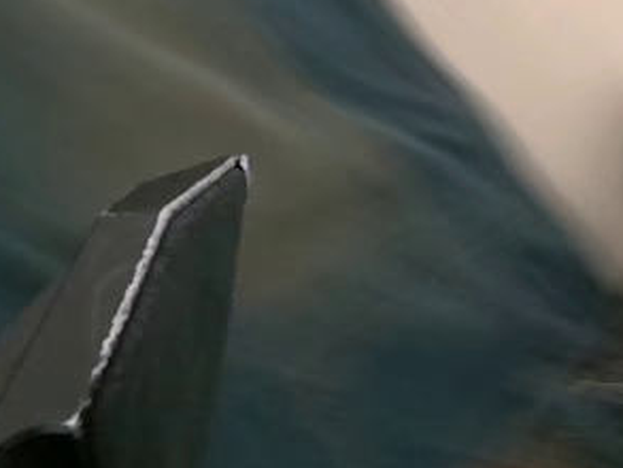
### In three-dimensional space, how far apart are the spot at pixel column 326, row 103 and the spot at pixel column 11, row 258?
12.6 centimetres.

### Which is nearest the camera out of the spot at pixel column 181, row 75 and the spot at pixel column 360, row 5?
The spot at pixel column 181, row 75.

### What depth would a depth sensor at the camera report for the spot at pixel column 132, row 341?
6.9 centimetres.

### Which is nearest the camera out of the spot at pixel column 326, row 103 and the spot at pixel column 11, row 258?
The spot at pixel column 11, row 258.

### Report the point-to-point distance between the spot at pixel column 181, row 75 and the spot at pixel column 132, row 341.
20.2 centimetres.

